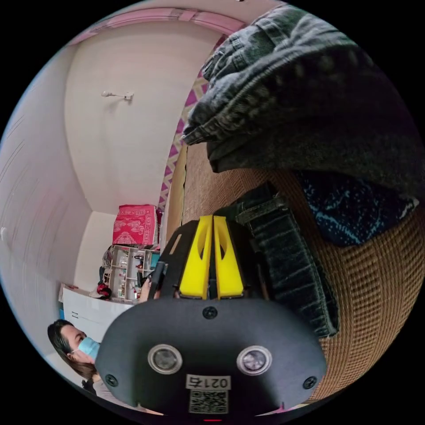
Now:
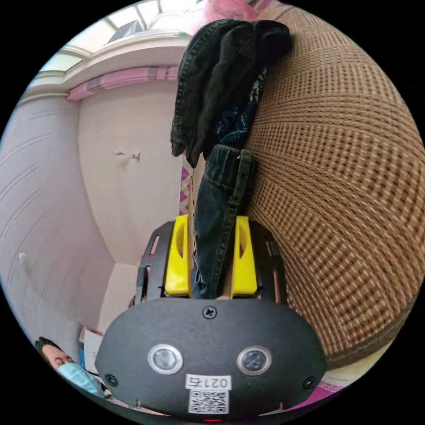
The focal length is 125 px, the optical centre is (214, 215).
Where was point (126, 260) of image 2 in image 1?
[103, 208]
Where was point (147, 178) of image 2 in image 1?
[136, 124]
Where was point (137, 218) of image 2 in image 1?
[119, 168]
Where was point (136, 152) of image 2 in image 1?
[128, 94]
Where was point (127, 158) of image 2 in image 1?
[117, 100]
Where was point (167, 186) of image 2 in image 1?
[158, 136]
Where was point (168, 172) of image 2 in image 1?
[161, 121]
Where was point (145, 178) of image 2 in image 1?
[135, 124]
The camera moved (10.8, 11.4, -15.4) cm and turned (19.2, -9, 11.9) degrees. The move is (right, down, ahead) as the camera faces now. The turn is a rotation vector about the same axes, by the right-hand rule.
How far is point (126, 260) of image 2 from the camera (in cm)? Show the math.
In image 1: (103, 208)
Lens distortion: too large to triangulate
Estimated depth ≈ 378.0 cm
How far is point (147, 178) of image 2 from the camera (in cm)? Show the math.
In image 1: (136, 124)
Lens distortion: too large to triangulate
Estimated depth ≈ 241.3 cm
